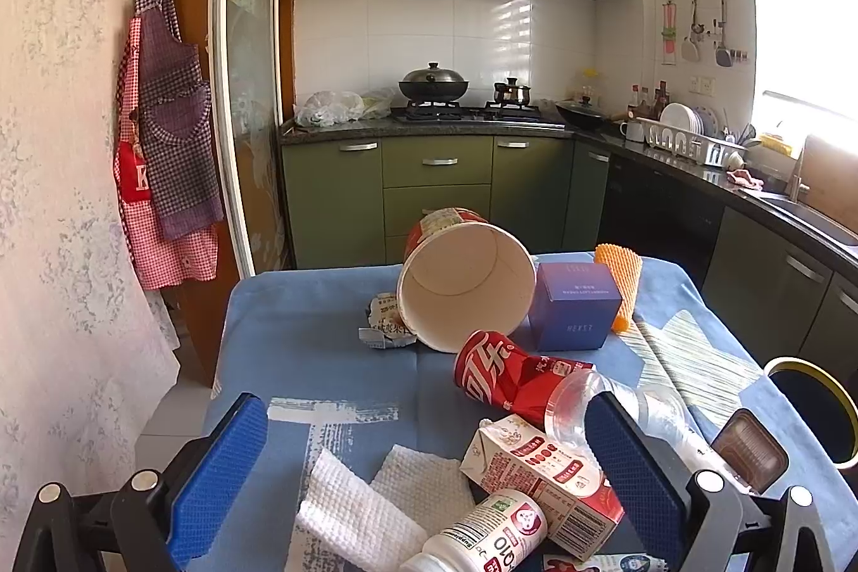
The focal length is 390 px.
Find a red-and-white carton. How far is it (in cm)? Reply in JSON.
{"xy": [544, 476], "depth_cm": 20.3}
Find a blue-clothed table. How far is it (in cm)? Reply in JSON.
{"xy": [310, 330], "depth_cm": 41.4}
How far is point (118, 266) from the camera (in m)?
0.763
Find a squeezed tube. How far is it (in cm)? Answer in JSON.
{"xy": [589, 571], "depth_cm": 17.0}
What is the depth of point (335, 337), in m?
0.405
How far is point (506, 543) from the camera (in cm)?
17.4
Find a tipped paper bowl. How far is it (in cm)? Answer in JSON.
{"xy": [462, 286], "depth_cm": 43.1}
